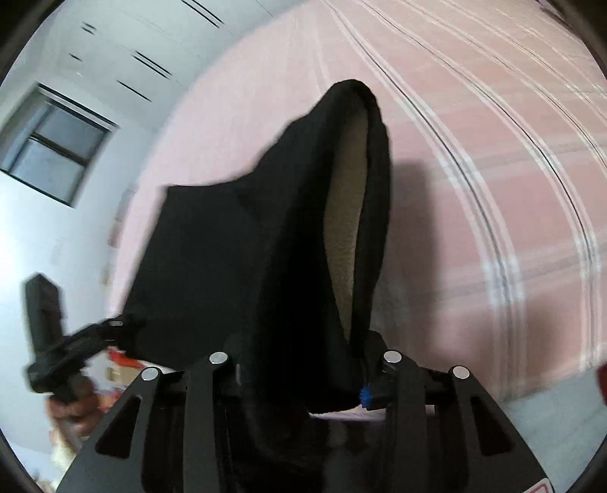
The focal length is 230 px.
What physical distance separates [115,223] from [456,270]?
2.49 metres

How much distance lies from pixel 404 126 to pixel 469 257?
108 millimetres

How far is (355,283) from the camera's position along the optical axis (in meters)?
0.10

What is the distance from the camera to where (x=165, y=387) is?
0.202 feet

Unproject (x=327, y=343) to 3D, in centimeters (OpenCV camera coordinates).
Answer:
(0.9, 3.4, 8.8)

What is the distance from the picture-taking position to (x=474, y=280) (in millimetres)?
97

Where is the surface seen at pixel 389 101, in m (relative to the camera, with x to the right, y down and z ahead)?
(0.073, -0.135, 0.160)

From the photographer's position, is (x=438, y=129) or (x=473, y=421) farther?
(x=438, y=129)

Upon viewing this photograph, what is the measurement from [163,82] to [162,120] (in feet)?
1.75

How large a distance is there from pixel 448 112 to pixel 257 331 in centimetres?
19.2

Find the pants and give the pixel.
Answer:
[235,266]

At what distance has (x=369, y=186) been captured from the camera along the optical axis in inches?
4.26

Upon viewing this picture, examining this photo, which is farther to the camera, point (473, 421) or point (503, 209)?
point (503, 209)

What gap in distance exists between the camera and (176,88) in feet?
5.39

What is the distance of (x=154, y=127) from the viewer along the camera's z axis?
203.4cm

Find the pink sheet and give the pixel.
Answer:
[474, 171]

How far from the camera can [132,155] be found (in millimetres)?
1830

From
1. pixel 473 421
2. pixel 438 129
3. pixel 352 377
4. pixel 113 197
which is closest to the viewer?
pixel 473 421

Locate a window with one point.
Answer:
[57, 144]

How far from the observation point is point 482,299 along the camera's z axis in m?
0.09
